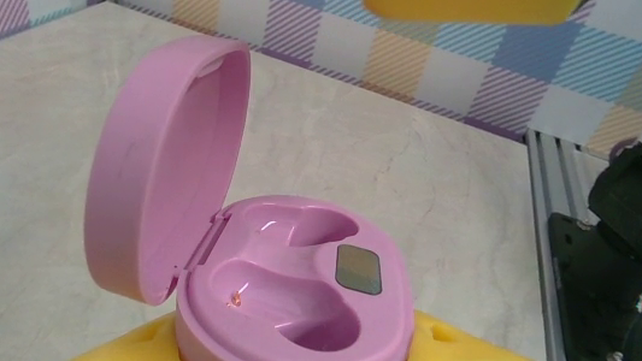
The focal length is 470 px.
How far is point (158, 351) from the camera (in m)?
0.070
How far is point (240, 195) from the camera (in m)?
0.466
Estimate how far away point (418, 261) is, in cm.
44.1
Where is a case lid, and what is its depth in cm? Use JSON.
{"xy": [139, 214], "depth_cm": 5.6}
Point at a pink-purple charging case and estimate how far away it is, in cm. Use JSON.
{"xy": [294, 319], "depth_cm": 7.5}
